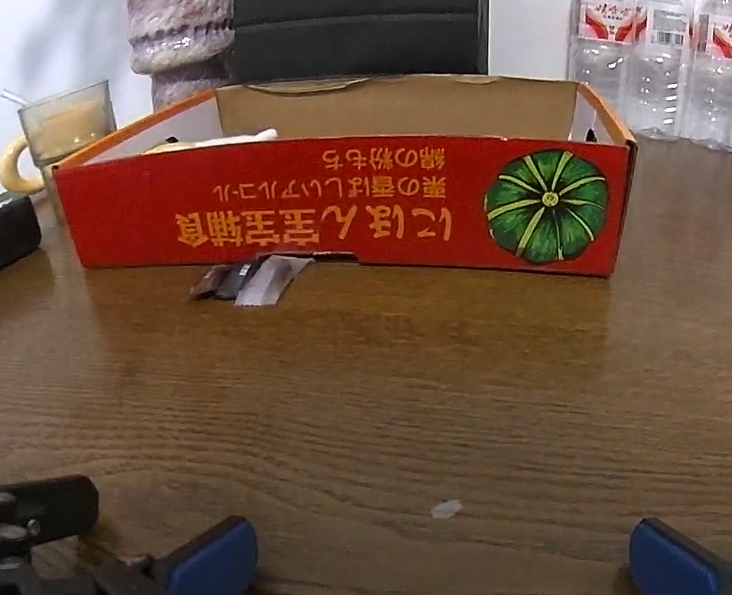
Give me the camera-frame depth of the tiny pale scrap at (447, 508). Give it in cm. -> I'd say 16.1 centimeters.
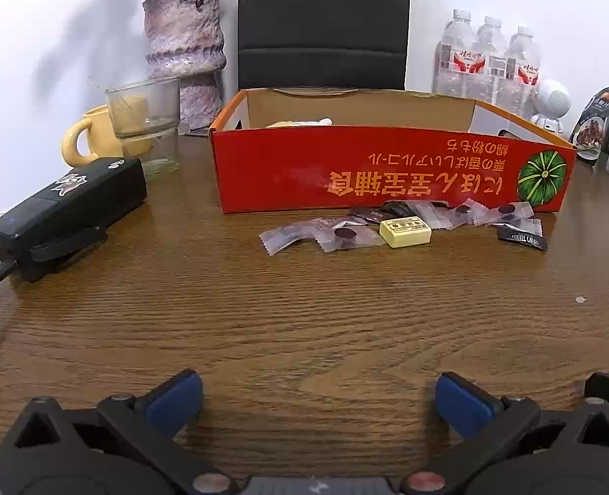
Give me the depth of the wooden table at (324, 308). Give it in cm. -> I'd say 19.6 centimeters.
